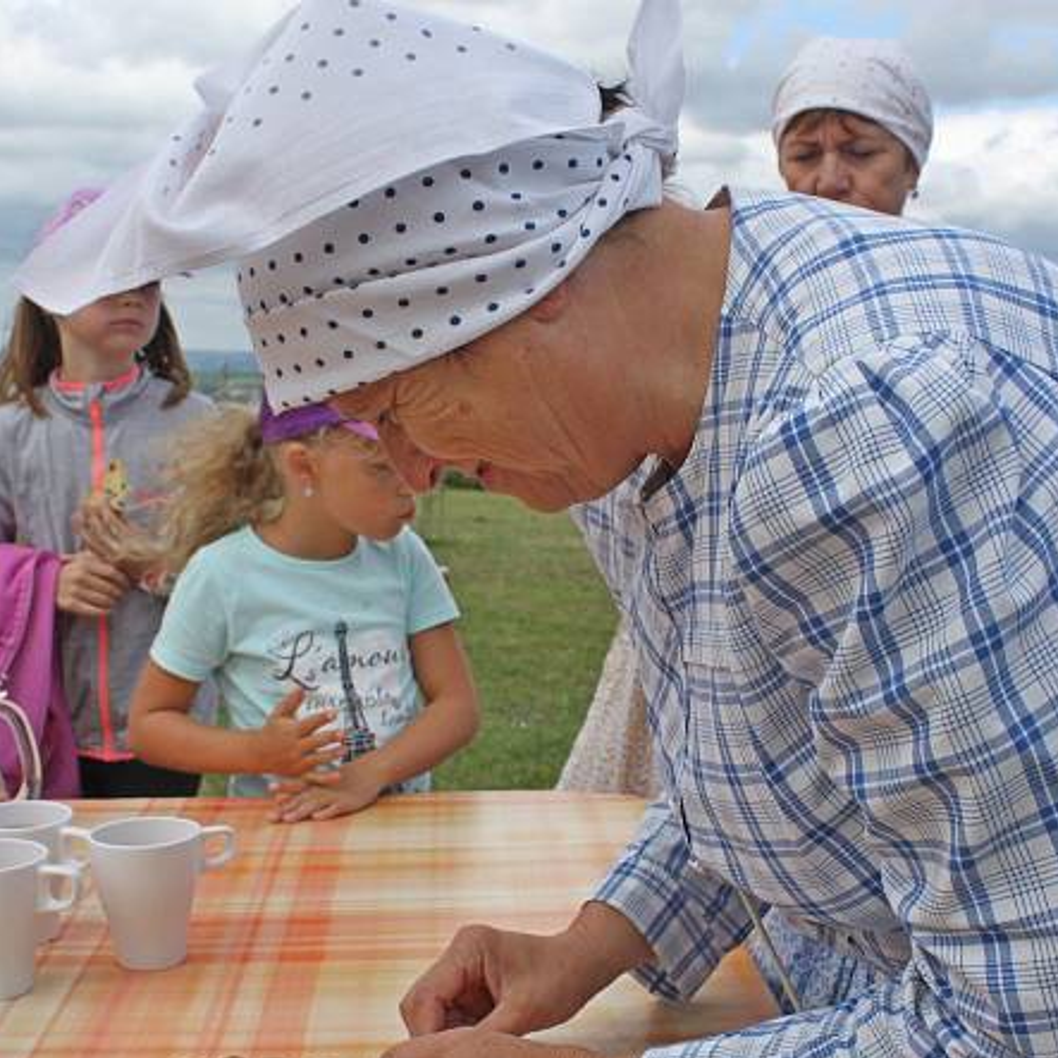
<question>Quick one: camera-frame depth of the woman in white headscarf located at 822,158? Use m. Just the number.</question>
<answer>3.04</answer>
